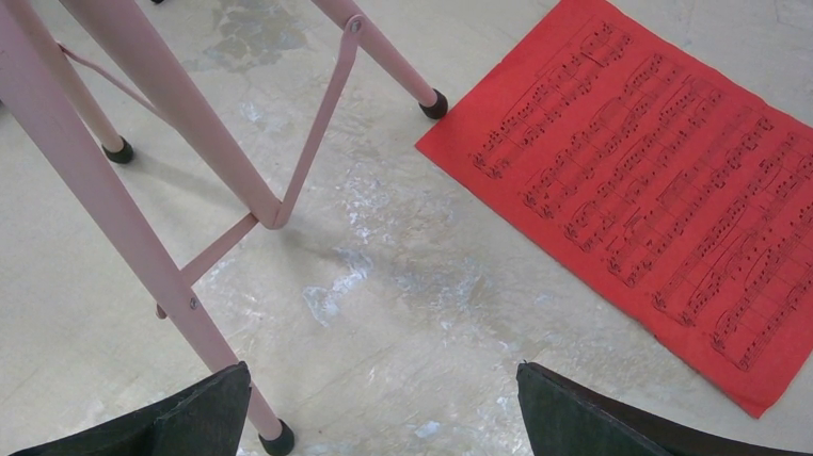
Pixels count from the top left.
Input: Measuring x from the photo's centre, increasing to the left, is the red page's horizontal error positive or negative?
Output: negative
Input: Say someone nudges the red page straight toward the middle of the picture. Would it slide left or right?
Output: left
